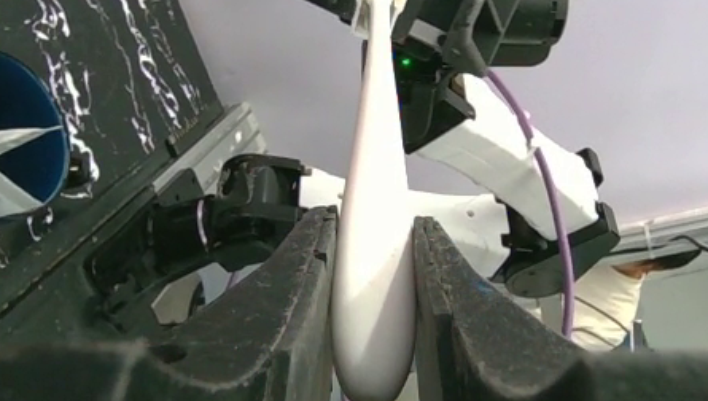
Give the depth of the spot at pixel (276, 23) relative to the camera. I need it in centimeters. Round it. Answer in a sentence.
It's 83 cm away.
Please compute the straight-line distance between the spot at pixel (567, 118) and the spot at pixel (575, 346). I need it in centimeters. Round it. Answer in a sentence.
It's about 79 cm.
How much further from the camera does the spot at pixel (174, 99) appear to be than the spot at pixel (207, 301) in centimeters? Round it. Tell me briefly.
Something like 64 cm.
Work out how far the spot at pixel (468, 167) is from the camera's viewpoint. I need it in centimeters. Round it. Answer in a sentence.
Its depth is about 51 cm.
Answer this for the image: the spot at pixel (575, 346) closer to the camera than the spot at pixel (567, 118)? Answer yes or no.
yes
